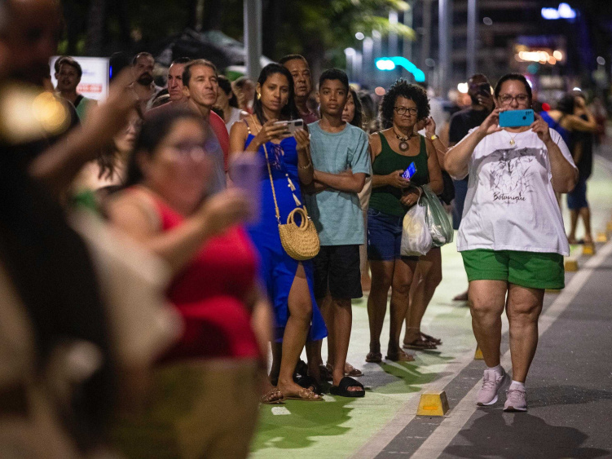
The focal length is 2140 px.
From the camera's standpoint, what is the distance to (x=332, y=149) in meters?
14.9

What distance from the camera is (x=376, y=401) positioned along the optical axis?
14586 millimetres

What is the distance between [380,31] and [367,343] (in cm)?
5192

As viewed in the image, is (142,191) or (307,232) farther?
(307,232)

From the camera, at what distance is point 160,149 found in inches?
271

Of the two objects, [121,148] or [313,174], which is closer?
[121,148]

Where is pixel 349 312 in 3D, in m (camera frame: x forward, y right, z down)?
(15.10, 0.30, 0.59)

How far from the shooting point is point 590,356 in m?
17.4

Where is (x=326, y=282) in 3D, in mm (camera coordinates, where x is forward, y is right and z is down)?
(15078, 144, 373)

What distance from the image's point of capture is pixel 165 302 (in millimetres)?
6418

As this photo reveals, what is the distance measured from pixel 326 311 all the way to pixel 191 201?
338 inches

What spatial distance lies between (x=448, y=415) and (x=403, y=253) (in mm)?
3101

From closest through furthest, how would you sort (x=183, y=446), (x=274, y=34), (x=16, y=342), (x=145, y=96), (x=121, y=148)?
(x=16, y=342) < (x=183, y=446) < (x=121, y=148) < (x=145, y=96) < (x=274, y=34)

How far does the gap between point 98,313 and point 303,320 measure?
9.20m

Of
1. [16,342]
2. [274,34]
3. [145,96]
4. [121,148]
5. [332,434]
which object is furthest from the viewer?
[274,34]

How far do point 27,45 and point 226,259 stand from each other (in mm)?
1983

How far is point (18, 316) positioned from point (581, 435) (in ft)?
27.8

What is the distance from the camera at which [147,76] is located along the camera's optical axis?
16.7 metres

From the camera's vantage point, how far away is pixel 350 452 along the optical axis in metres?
12.0

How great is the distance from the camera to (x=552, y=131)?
554 inches

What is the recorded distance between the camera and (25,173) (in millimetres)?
4781

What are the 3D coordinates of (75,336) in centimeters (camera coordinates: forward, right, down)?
(473, -51, 24)

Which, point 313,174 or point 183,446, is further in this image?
point 313,174
